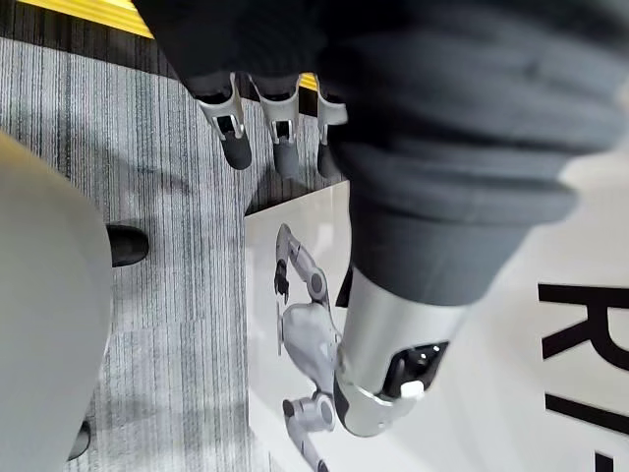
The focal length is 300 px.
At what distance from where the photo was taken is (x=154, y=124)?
1.874 ft

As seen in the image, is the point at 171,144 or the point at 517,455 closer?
the point at 517,455

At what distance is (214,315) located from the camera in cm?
58.2

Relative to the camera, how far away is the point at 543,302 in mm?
189

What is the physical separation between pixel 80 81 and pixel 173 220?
0.28m

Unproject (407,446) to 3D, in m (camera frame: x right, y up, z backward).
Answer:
(0.078, -0.192, -0.276)

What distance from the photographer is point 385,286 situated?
7.3 cm

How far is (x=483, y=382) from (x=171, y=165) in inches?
23.93

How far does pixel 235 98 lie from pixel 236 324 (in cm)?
56.5

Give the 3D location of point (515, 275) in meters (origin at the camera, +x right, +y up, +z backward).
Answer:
(0.130, -0.023, -0.202)

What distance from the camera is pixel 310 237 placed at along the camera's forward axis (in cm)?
41.0

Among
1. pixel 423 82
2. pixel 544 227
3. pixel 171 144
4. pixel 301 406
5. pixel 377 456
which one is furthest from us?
pixel 171 144

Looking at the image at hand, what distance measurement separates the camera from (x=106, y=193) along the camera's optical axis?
1.722 feet

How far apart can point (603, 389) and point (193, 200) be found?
61.6 centimetres

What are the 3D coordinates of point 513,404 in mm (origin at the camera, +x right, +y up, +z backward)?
(130, -112, -202)

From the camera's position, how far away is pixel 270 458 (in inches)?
24.44

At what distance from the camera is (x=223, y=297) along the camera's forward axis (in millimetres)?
594

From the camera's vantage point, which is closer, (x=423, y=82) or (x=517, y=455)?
(x=423, y=82)

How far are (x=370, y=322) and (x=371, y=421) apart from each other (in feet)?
0.22

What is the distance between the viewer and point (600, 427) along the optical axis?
165 millimetres

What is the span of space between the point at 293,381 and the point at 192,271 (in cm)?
28.1

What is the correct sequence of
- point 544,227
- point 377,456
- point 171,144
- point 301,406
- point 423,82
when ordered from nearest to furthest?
point 423,82 → point 544,227 → point 377,456 → point 301,406 → point 171,144

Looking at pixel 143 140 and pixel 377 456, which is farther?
pixel 143 140
